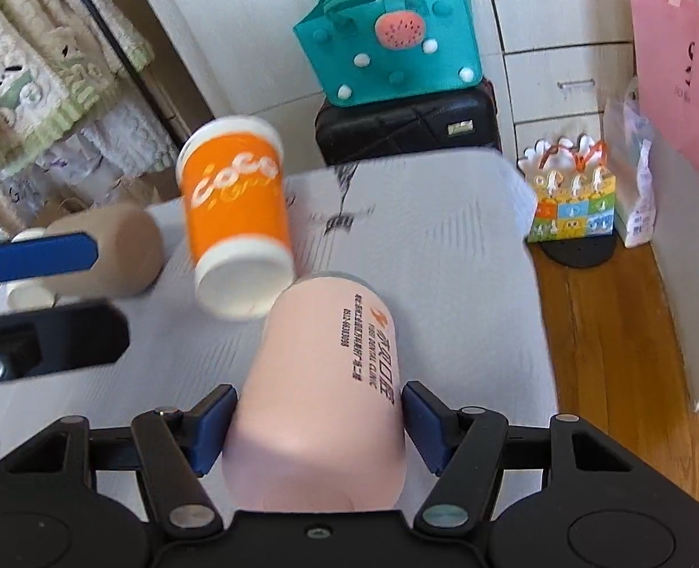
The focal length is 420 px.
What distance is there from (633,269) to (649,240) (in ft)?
0.33

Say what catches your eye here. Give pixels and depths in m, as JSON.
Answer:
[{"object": "pink cup", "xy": [329, 390], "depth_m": 0.116}, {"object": "teal bag", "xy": [386, 37], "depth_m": 0.617}, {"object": "black suitcase", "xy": [404, 124], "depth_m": 0.743}, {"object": "brown cup", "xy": [110, 251], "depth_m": 0.284}, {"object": "grey cloth-covered table", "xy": [456, 262], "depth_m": 0.254}]

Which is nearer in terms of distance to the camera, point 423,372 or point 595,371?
point 423,372

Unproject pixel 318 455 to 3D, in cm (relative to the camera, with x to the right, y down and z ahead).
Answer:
(-0.7, 4.3, 10.3)

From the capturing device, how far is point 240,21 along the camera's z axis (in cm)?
78.4

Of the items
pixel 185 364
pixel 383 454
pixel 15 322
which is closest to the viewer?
pixel 15 322

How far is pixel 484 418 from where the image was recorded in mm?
95

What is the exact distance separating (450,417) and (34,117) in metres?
0.88

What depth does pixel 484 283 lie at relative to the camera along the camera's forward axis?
0.782 ft

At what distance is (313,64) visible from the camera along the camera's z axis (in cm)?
69.6

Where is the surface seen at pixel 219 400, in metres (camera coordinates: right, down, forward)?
(-0.037, 0.033, 0.117)

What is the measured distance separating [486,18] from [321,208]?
2.415 feet

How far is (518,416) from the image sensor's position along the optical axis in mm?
184

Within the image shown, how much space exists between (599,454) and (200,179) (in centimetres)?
27.1

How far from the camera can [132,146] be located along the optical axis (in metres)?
0.99

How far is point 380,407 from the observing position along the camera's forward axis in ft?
0.39

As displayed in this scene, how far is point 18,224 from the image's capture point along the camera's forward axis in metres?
0.84

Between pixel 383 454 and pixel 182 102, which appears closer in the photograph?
pixel 383 454
